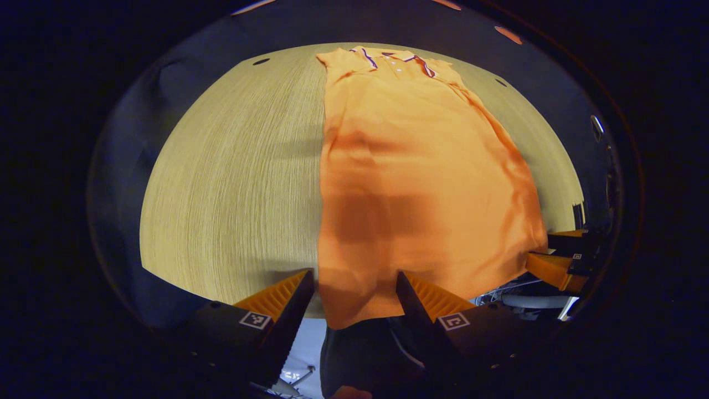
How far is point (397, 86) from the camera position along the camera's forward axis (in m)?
0.221

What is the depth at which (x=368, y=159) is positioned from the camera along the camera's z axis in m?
0.174

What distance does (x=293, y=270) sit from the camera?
0.147 metres

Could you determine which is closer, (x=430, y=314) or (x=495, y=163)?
(x=430, y=314)

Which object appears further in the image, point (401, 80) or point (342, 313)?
point (401, 80)

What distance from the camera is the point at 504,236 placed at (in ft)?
0.504

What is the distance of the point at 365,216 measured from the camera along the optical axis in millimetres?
159

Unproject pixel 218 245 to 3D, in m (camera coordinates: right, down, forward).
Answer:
(-0.149, 0.051, 0.147)

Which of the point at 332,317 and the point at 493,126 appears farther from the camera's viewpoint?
the point at 493,126

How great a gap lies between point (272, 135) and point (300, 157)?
60 mm

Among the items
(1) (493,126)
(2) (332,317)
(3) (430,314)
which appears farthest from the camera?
(1) (493,126)

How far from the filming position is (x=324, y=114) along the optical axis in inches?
7.91

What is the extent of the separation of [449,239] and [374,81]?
28.4 centimetres

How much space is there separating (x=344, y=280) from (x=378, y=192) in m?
0.097

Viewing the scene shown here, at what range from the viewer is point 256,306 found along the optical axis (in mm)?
81

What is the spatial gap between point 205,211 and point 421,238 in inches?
9.56

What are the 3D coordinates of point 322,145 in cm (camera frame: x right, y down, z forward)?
(-3.6, -7.4, 18.5)

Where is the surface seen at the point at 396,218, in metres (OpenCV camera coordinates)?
(0.039, 0.015, 0.160)

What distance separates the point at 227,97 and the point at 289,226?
346 millimetres

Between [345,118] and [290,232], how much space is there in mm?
160

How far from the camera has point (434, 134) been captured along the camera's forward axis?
187 mm

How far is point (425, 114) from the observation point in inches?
7.84

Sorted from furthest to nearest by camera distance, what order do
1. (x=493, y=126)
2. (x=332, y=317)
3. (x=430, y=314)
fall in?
(x=493, y=126) → (x=332, y=317) → (x=430, y=314)
